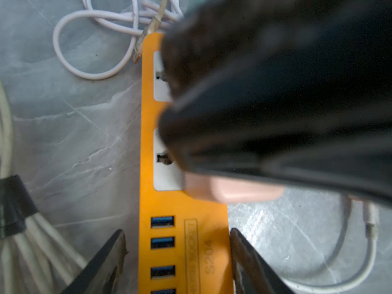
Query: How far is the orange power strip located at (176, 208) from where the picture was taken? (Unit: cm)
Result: 8.9
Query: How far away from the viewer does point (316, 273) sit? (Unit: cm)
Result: 13.4
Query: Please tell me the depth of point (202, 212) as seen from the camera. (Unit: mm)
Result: 92
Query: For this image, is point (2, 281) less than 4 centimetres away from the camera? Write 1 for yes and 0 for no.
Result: 0
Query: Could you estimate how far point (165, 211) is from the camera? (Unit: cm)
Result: 8.8
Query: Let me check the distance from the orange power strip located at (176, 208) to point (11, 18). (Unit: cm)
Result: 19.2
